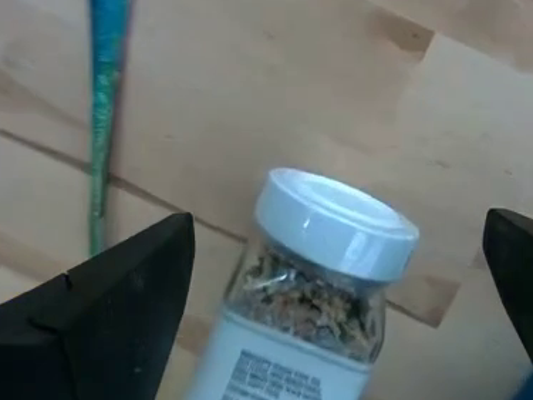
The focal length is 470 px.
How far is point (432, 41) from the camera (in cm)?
14.5
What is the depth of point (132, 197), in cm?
15.5
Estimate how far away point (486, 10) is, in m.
0.143
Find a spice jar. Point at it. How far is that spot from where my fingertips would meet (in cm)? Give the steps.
Where the fingertips would meet: at (351, 237), depth ≈ 10.9 cm
Spice jar: at (297, 336), depth ≈ 11.3 cm
Ahead = object depth - fingertip depth = 11.3 - 10.9 = 0.4 cm
Right of the fingertips ≈ -1.3 cm
Down from the fingertips ≈ 2.5 cm
Distance = √(ahead² + right² + down²) = √(0.4² + (-1.3)² + 2.5²) = 2.8 cm
